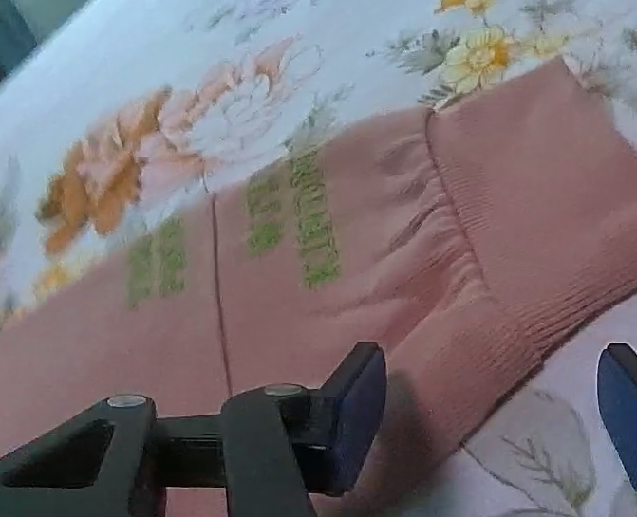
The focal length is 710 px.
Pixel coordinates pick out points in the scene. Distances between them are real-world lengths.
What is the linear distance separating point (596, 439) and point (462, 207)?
3.45 inches

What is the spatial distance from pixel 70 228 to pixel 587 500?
0.30 meters

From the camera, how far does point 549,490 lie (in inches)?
5.96

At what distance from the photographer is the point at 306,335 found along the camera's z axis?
0.724 feet

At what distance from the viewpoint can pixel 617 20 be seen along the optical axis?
0.23 m

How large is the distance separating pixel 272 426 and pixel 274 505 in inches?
0.80

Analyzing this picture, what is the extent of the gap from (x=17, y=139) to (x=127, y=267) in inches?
9.28

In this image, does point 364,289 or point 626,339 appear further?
point 364,289

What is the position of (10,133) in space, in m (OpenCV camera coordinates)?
(-0.235, -0.086, 0.494)

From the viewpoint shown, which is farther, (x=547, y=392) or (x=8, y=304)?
(x=8, y=304)

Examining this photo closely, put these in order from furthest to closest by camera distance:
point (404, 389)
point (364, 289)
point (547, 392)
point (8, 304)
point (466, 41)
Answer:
point (8, 304) > point (466, 41) > point (364, 289) > point (404, 389) > point (547, 392)

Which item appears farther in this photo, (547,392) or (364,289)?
(364,289)

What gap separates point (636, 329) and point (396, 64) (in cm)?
16.4

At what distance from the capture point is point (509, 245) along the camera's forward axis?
195 mm

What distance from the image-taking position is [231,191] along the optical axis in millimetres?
292

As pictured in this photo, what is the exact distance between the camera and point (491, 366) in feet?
0.58

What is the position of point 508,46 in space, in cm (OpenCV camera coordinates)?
(7.0, -7.9, 25.1)

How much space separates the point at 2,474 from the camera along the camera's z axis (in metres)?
0.08

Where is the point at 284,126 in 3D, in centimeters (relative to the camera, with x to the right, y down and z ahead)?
(-1.5, -5.6, 30.2)

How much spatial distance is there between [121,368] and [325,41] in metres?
0.18

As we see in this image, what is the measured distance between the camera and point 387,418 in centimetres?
18.4

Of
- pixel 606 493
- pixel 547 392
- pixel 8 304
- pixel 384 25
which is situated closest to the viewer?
pixel 606 493

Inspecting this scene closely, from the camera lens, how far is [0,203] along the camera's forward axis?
43.4 centimetres
